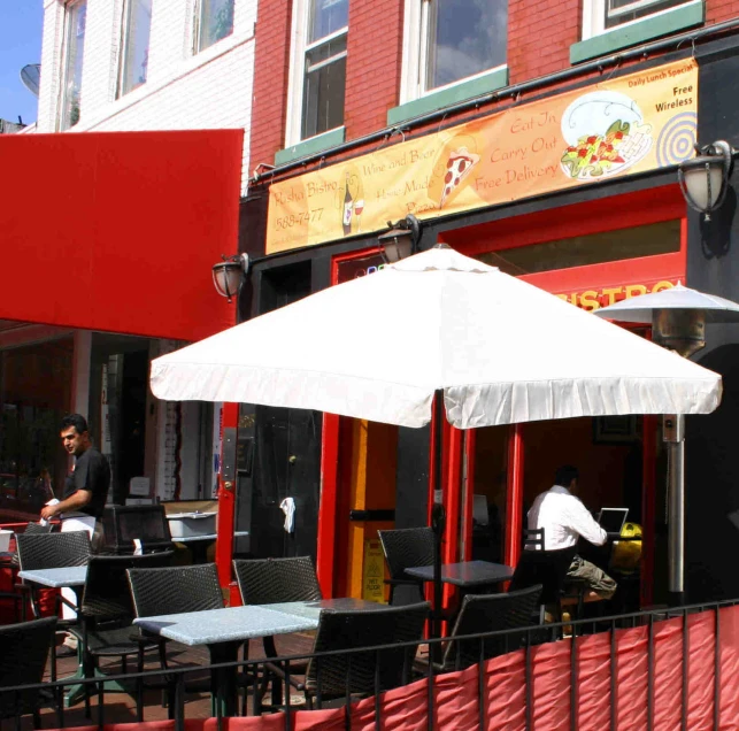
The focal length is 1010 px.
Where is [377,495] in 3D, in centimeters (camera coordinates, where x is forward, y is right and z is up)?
(895, 7, -115)

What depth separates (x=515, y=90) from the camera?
7.25m

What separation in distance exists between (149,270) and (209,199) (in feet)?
3.31

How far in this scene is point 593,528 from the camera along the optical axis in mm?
6867

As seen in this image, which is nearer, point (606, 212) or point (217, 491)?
point (606, 212)

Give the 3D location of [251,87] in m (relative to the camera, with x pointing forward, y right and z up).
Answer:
(10.27, -1.20, 2.82)

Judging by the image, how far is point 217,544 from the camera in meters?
9.80

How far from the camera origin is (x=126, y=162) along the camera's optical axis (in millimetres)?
9281

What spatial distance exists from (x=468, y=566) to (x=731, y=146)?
3019 millimetres

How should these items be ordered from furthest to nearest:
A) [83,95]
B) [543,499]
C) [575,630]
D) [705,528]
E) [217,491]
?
[83,95]
[217,491]
[543,499]
[705,528]
[575,630]

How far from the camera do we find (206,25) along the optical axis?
11375 mm

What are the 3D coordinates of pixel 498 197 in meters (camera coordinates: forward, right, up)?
(7.32, 0.93, 1.22)

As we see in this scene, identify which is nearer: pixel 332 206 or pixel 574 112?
pixel 574 112

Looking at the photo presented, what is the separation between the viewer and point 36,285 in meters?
8.72

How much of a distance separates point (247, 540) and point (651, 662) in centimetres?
625

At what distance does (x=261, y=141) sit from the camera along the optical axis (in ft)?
32.9

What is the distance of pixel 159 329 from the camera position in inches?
376

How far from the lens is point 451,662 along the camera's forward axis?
471cm

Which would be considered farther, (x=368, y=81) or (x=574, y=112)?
(x=368, y=81)

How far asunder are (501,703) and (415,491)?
13.9 ft

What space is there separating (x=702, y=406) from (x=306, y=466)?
5.41 meters

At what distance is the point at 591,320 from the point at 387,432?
4.42 meters

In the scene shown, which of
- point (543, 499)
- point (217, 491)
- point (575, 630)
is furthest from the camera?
point (217, 491)
